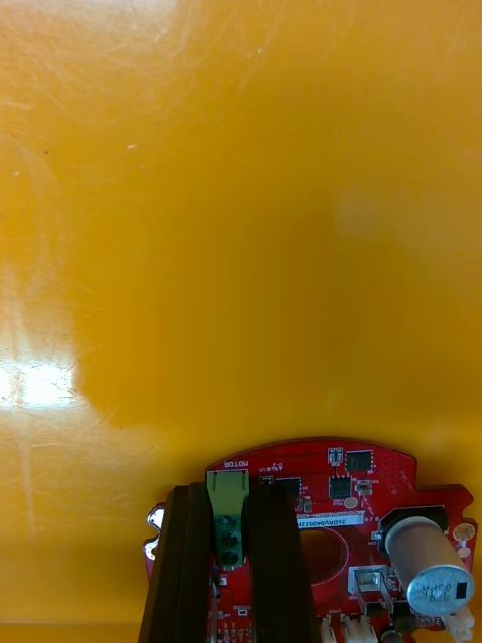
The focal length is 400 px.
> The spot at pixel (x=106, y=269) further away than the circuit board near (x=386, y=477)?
No
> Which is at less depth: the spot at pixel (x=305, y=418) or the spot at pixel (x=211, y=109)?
The spot at pixel (x=211, y=109)
